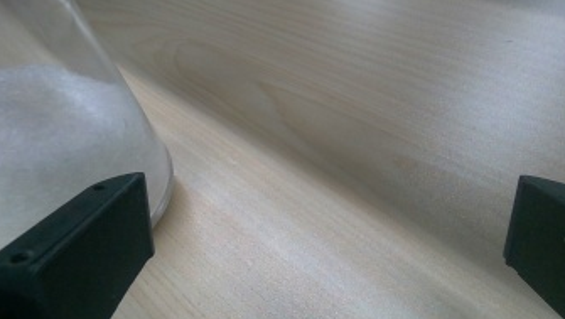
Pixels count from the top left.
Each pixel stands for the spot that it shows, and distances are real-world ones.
distance from the point at column 302, row 164 to the point at column 498, row 306?
approx. 10.1 cm
Estimate how far from the lens the point at column 461, row 2 is.
approx. 28.2 cm
From where this photo was taken, how far away is the point at column 302, row 164?
approx. 18.5 cm
whats closer to the camera the point at column 368, row 245 or the point at column 274, row 171
the point at column 368, row 245
